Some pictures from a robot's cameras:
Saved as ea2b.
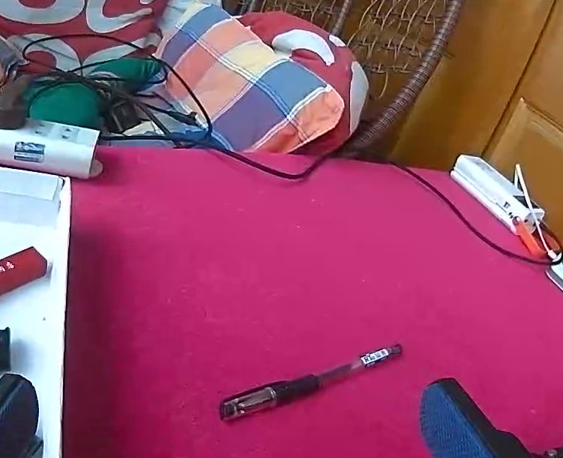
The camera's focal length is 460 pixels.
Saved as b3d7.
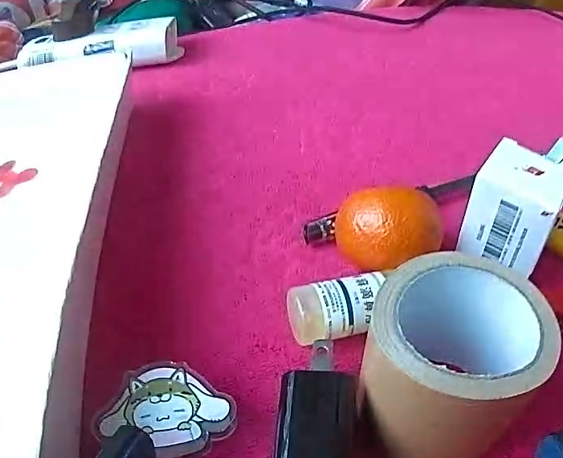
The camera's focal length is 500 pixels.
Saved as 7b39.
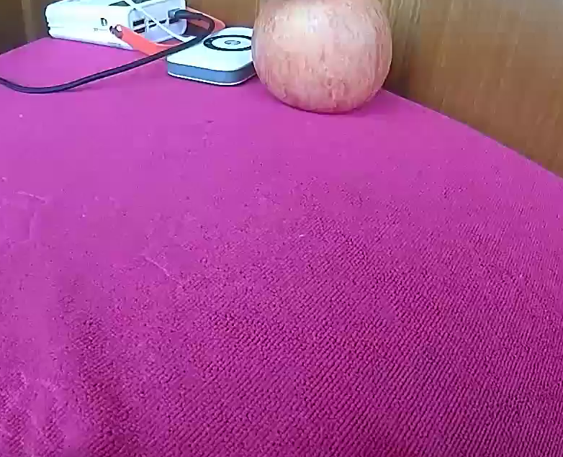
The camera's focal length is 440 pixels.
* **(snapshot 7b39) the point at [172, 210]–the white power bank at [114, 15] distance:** 25.8 cm
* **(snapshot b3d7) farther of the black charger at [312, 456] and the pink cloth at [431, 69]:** the pink cloth
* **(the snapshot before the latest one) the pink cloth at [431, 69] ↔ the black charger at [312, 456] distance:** 30.9 cm
